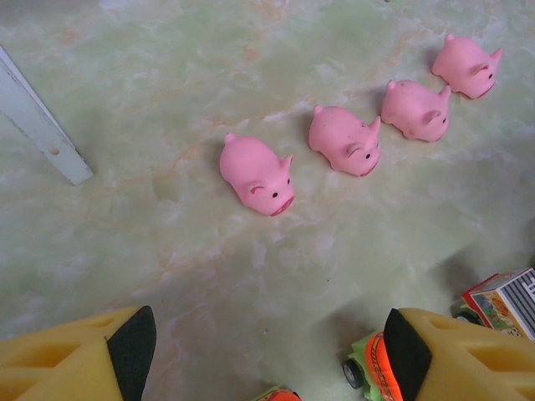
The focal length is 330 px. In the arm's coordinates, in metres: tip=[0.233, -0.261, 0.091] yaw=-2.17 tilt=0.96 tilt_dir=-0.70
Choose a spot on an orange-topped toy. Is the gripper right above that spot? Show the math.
Orange-topped toy: at (372, 368)
Where the gripper would land: (249, 324)
Offset right in the image ≈ 0.051 m
Offset up in the image ≈ -0.018 m
Image right, in the arm's axes = (cos(yaw), sin(yaw)) = (cos(-2.17), sin(-2.17)) = (-0.564, -0.826)
Image up, in the arm's axes = (-sin(yaw), cos(yaw)) = (0.826, -0.564)
Move = offset right × image right + offset up × image up = 0.051 × (-0.564, -0.826) + (-0.018) × (0.826, -0.564) = (-0.044, -0.032) m
Goal = tip + move = (0.233, -0.261) + (-0.044, -0.032) = (0.189, -0.293) m
Length of the move = √((-0.044)² + (-0.032)²) = 0.054 m
Lined up (within 0.02 m)? 0.054 ≥ 0.02, so no
